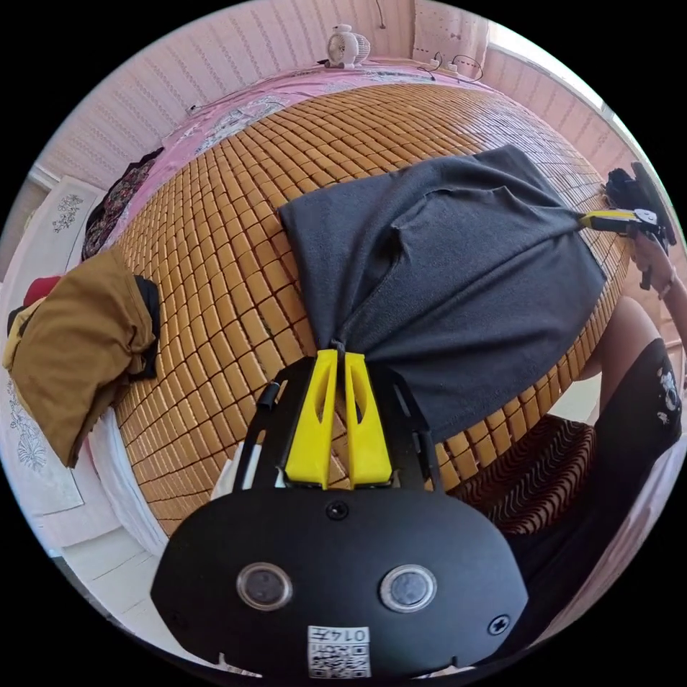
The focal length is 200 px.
camera distance the bamboo mat near x=235, y=236 minus point x=487, y=243 - 45 millimetres
camera distance point x=286, y=191 minus the shirt near x=458, y=286 - 56 millimetres
camera distance point x=455, y=185 minus point x=414, y=310 - 28 millimetres
point x=467, y=480 vs point x=328, y=181 closest - point x=467, y=480
distance the bamboo mat near x=235, y=236 to the shirt near x=458, y=286 - 286 millimetres
range to point x=332, y=253 - 198 millimetres
